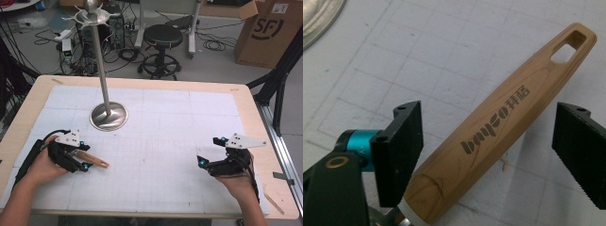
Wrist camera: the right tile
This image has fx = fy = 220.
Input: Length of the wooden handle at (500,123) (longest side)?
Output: 11.7cm.
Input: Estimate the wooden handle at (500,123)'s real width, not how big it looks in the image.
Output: 2.3cm.
